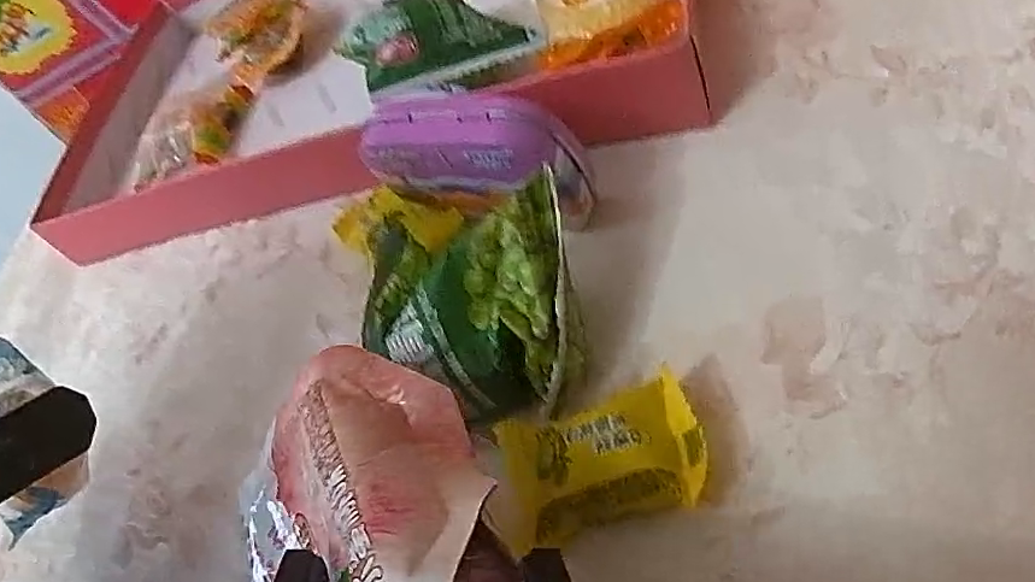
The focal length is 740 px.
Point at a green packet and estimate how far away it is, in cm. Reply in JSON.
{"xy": [482, 313], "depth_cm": 16.8}
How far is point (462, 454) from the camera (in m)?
0.12
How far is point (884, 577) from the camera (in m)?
0.12
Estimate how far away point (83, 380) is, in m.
0.27
